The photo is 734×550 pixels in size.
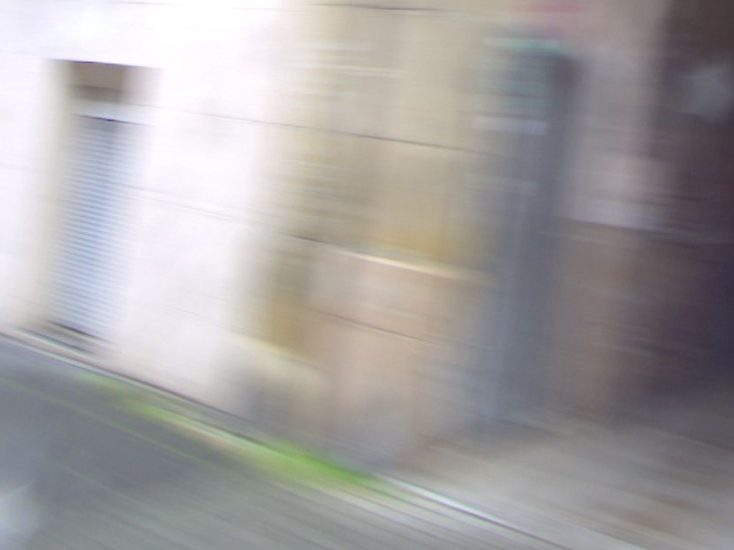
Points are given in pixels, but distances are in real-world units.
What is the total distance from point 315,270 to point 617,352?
2030 mm

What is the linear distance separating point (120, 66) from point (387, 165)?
2.47 metres

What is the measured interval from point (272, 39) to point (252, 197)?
34.2 inches

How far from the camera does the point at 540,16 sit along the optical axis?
16.1 ft

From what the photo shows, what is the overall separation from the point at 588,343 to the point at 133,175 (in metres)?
2.97

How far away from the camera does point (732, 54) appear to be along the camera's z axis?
6.84 metres

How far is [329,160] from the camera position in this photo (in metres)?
4.72

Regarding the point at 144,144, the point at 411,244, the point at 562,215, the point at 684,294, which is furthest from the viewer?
the point at 684,294

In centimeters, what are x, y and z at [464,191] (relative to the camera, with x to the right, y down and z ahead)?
(48, -39, 451)

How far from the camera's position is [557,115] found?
4.96 m

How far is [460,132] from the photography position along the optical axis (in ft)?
14.5

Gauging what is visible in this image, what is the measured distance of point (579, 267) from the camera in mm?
5359

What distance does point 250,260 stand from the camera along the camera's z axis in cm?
537

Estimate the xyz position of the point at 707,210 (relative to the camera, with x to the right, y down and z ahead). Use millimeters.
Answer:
(2631, -469, 6849)

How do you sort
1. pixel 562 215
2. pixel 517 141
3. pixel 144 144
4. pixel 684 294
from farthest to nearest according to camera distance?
pixel 684 294, pixel 144 144, pixel 562 215, pixel 517 141

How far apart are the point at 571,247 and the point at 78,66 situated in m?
3.53

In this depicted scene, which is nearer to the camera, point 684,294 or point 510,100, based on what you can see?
point 510,100

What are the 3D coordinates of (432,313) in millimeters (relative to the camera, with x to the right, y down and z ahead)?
(320, 174, 4428)

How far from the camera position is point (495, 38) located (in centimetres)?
449

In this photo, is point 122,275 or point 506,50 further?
point 122,275

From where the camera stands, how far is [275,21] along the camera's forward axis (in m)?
5.29

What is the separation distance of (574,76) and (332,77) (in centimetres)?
134

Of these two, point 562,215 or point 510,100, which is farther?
point 562,215
